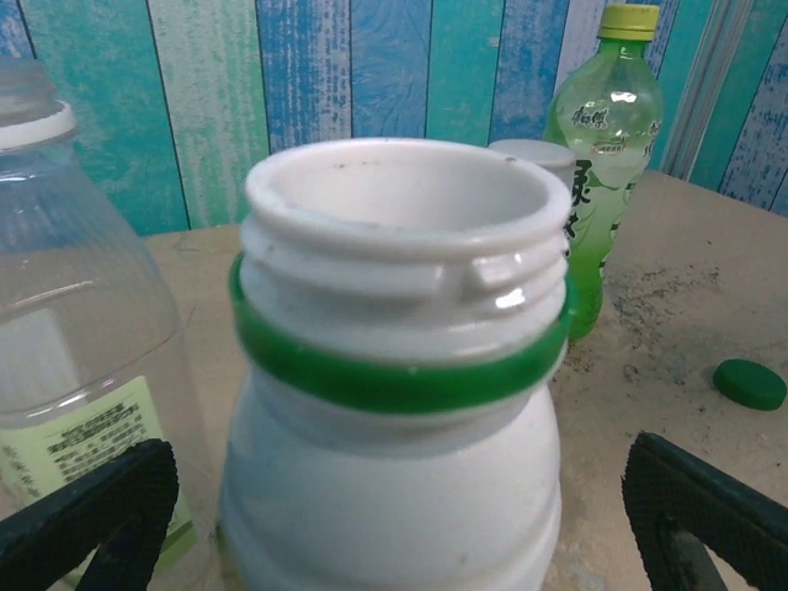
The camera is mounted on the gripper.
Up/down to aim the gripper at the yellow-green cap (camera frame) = up
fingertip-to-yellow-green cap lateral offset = right 12.7 cm
